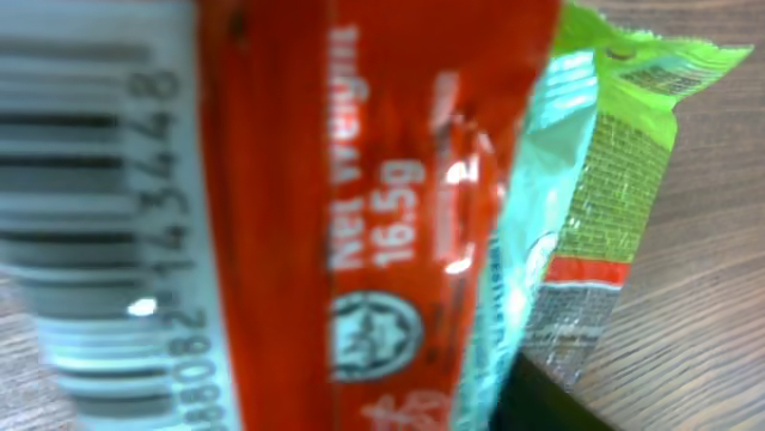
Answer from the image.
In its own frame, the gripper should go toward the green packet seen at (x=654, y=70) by ten centimetres right and six centimetres up.
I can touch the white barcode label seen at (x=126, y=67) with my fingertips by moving five centimetres left, six centimetres up and two centimetres forward.
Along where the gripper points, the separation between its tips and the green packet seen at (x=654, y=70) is eight centimetres.
